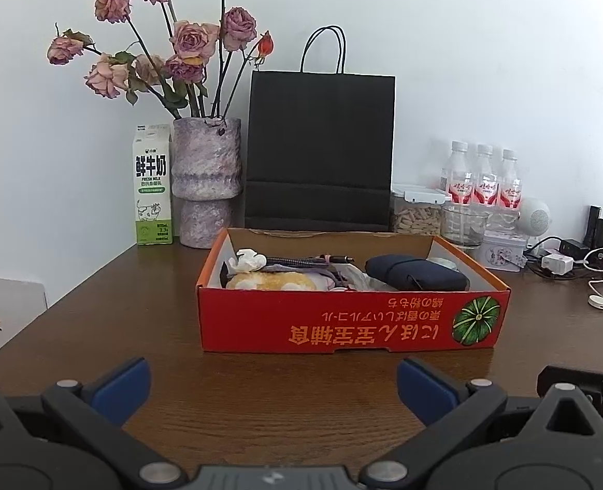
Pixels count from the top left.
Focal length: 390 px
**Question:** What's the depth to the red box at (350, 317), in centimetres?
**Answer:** 36 centimetres.

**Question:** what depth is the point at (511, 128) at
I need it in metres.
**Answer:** 0.73 metres.

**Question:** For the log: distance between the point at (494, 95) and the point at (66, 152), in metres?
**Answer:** 0.96 metres.

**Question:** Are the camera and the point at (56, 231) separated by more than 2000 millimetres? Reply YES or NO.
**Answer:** NO.

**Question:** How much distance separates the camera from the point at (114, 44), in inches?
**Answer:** 27 inches.

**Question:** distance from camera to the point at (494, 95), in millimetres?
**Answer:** 712 millimetres.

